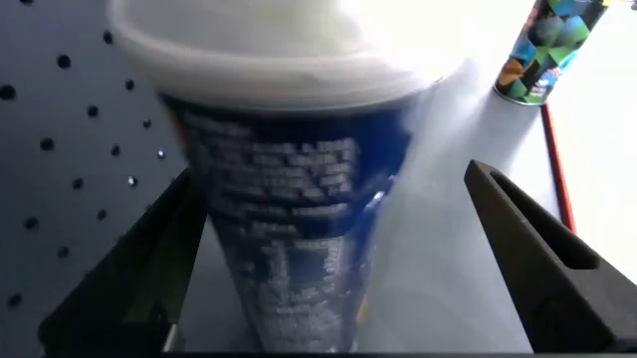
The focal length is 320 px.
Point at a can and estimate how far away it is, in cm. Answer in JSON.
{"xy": [562, 20], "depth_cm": 32.8}
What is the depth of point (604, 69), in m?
0.489
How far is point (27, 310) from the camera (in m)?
0.158
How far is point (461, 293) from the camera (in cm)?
23.1
